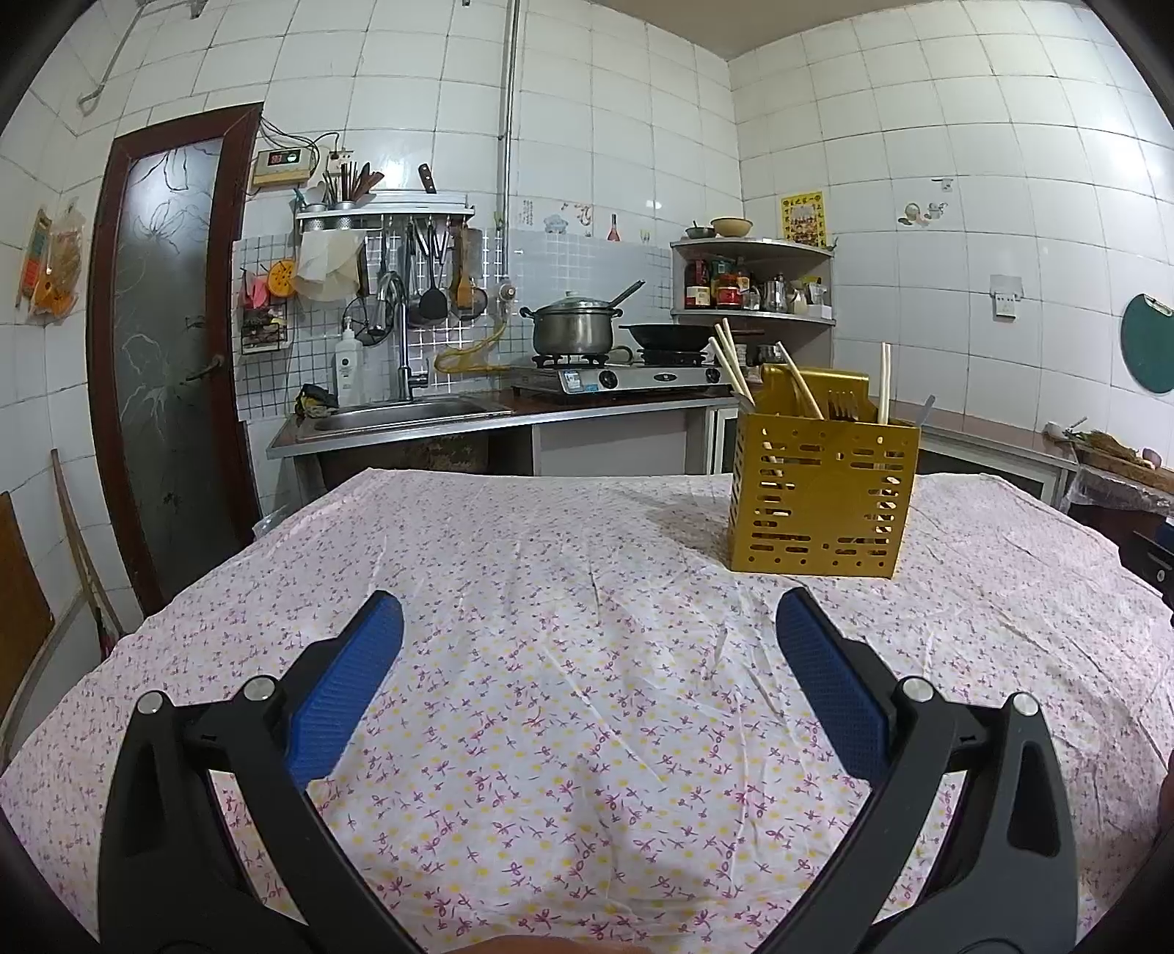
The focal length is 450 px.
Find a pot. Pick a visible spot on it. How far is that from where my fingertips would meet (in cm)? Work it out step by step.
Where the fingertips would meet: at (585, 587), depth ≈ 13.1 cm
Pot: at (572, 326), depth ≈ 129.4 cm
Forward = object depth − fingertip depth = 129.4 − 13.1 = 116.3 cm
Right of the fingertips ≈ -4.0 cm
Down from the fingertips ≈ -45.5 cm
Straight-line distance = √(forward² + right² + down²) = √(116.3² + (-4.0)² + (-45.5)²) = 124.9 cm
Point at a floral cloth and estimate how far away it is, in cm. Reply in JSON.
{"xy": [588, 743], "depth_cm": 19.0}
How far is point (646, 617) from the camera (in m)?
0.29
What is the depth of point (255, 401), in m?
1.18
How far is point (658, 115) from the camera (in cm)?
167.7
